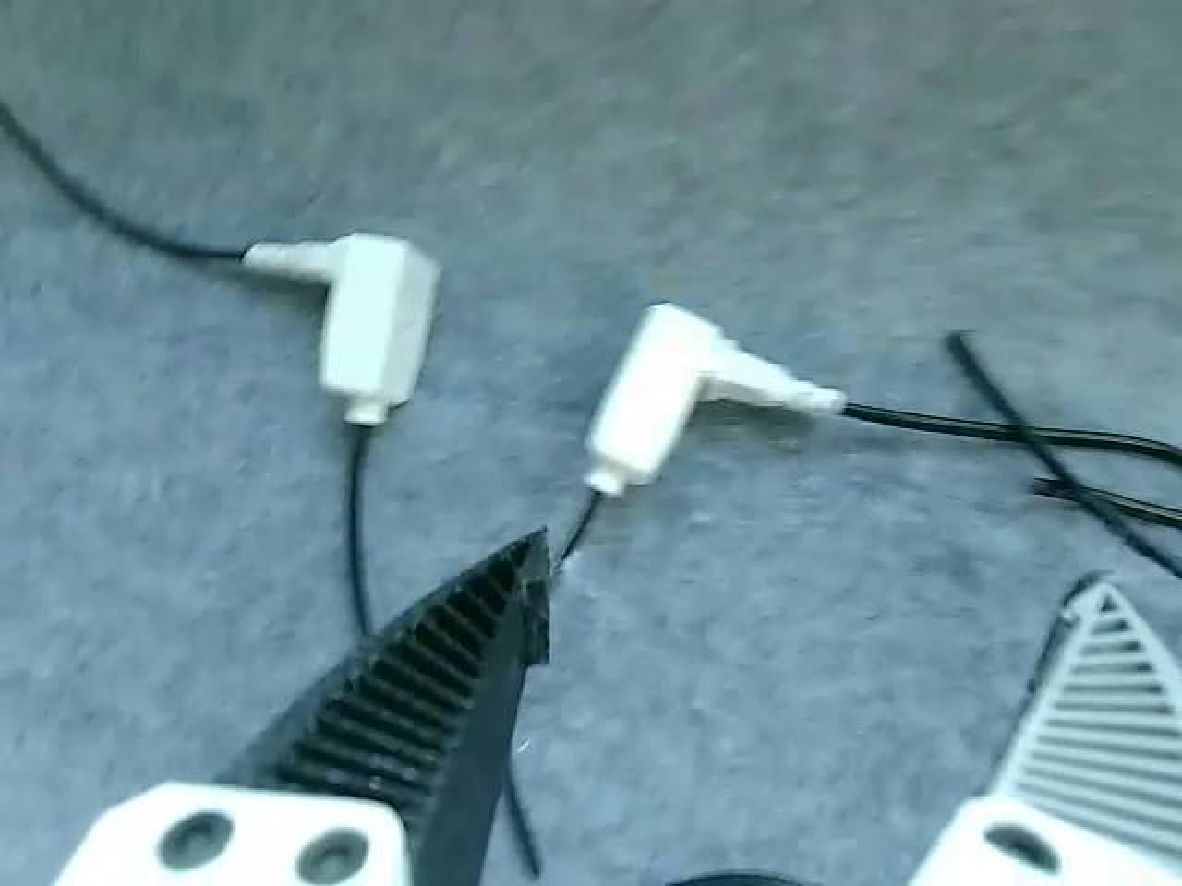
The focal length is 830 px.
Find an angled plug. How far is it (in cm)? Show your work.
Position in the image: (379, 277)
Opposite edges: (323, 330), (433, 261)
Span in pixels = sqrt((433 - 323)**2 + (330 - 261)**2) = 130 px
Actual span ~ 4.1 cm
Distance = focal length * actual span / span in pixels = 830 * 4.1 / 130 = 26.2 cm
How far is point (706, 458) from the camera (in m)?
0.259
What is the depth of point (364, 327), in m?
0.248
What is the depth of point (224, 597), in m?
0.276
